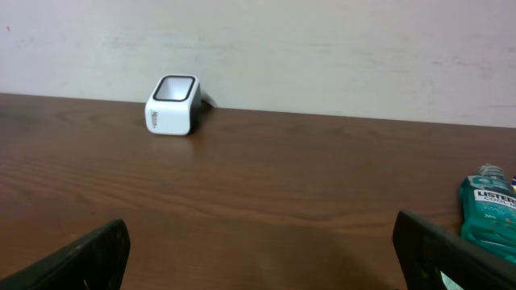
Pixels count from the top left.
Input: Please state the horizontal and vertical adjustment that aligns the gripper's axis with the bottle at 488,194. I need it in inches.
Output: 11.5 inches right and 4.9 inches down
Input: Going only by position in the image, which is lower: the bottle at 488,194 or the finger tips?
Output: the finger tips
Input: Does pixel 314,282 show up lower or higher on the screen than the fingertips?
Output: lower
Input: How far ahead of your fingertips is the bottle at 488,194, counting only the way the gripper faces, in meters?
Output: 0.202 meters
